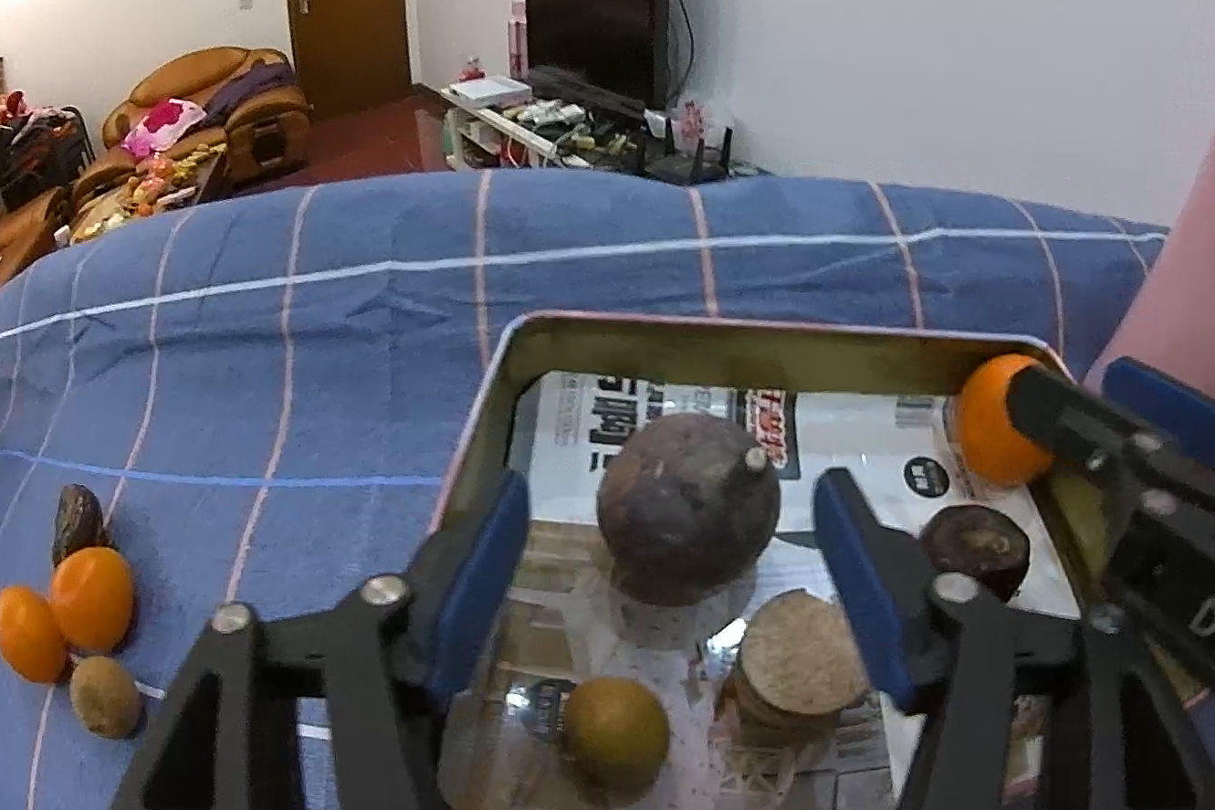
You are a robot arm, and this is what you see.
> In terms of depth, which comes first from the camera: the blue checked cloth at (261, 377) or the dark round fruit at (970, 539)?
The dark round fruit is nearer the lens.
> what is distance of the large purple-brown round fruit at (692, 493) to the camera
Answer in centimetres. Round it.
I'd say 13 cm.
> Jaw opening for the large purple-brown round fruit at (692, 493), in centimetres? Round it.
About 5 cm.
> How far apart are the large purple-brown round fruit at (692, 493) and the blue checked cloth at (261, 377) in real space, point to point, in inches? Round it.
I get 8 in.
